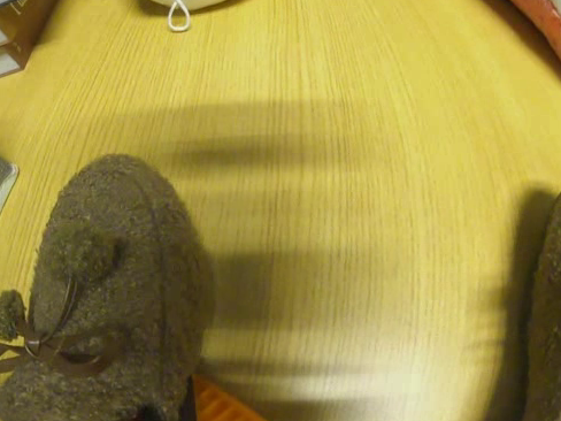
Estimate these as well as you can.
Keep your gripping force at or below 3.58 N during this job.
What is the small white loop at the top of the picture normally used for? Hanging something up
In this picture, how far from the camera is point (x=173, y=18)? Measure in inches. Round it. 11 inches.
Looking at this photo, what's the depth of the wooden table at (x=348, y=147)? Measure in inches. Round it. 9 inches.
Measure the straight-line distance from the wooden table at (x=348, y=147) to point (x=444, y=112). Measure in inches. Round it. 3 inches.
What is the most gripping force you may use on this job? I may use at most 3.58 N of gripping force.
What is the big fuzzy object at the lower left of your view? It looks like a brown slipper or moccasin-style shoe.
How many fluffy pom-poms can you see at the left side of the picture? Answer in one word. Two
